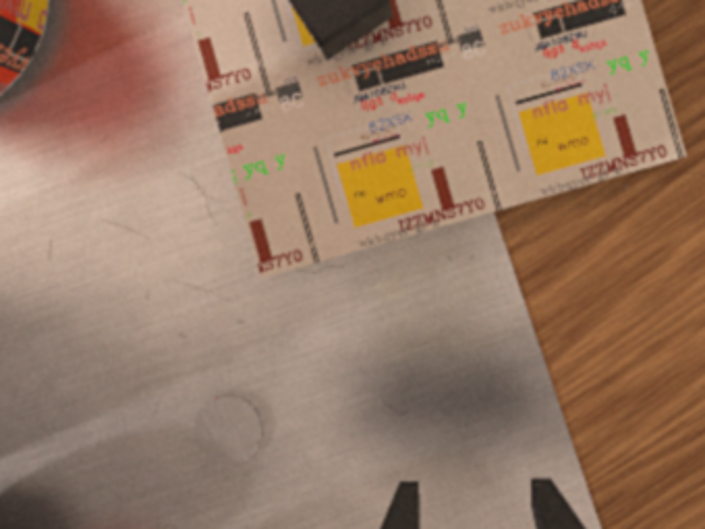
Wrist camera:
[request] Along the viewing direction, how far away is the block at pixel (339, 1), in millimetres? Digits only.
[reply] 183
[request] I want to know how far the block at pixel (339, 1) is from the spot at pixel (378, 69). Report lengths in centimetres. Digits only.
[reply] 2.3
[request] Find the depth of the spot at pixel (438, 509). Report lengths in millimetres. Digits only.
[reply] 211
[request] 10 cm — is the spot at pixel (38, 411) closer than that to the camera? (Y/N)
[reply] N
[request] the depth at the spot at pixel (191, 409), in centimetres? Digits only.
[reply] 21.8
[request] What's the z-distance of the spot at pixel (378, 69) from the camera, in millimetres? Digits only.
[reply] 198
